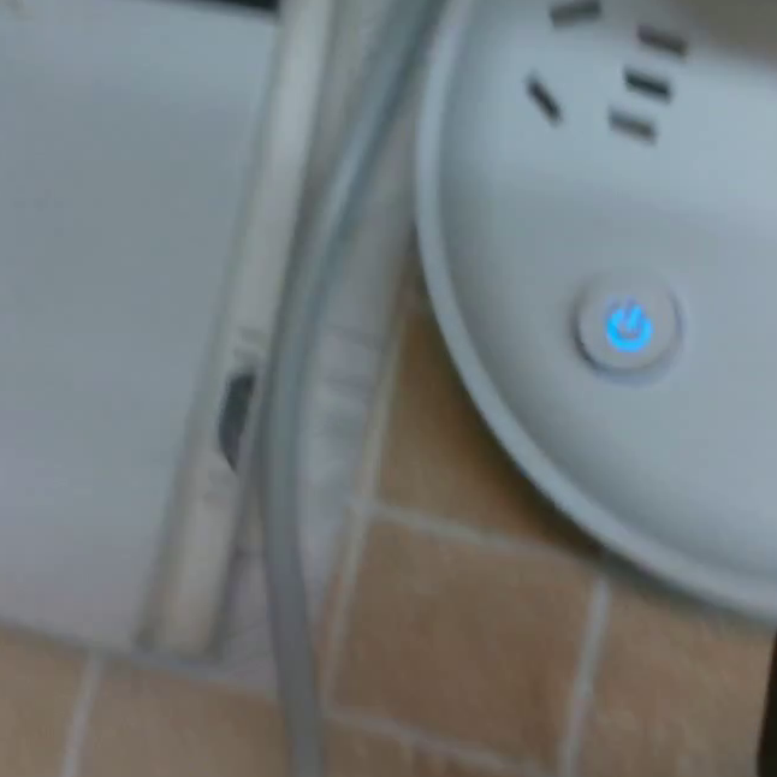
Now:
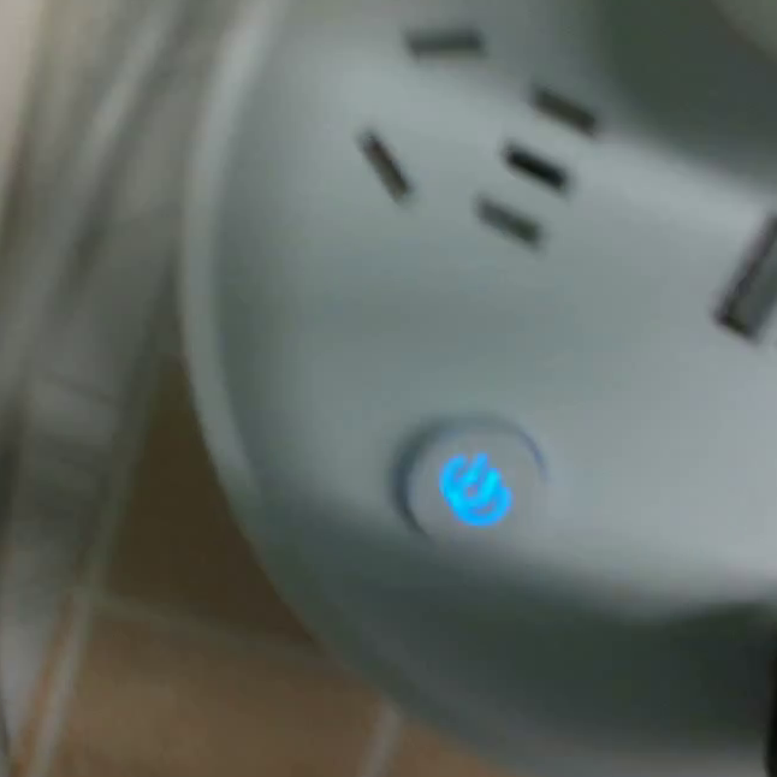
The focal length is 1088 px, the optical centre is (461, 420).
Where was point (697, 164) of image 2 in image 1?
[761, 76]
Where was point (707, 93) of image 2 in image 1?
[761, 27]
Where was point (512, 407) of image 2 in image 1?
[649, 265]
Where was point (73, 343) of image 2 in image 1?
[348, 307]
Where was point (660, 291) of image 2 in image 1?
[747, 168]
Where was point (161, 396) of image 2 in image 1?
[409, 341]
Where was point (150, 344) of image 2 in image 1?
[400, 303]
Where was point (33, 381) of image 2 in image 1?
[322, 336]
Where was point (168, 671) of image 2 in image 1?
[423, 559]
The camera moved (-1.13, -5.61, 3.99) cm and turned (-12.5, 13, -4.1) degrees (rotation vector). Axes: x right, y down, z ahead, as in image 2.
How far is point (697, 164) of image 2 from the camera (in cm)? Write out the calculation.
Same point in image 1: (761, 76)
Lens distortion: small
With the camera's turn undone = (761, 76) rotated by (12.5, -13, 4.1) degrees = (556, -173)
Parallax in y = -173 - 164 = -337 px
Pixels from centre = -173 - 420 = -593 px
Depth = (focal length * move down - pixels from centre * move ahead) / parallax = (1088 * (-5.61) - (-593) * 3.99) / (-337) = (-6103.68 - (-2366.07)) / (-337) = -3737.61 / (-337) = 11.1 cm
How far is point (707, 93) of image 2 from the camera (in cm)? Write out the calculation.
Same point in image 1: (761, 27)
Lens distortion: small
With the camera's turn undone = (761, 27) rotated by (12.5, -13, 4.1) degrees = (562, -230)
Parallax in y = -230 - 93 = -323 px
Pixels from centre = -230 - 420 = -650 px
Depth = (focal length * move down - pixels from centre * move ahead) / parallax = (1088 * (-5.61) - (-650) * 3.99) / (-323) = (-6103.68 - (-2593.5)) / (-323) = -3510.18 / (-323) = 10.9 cm
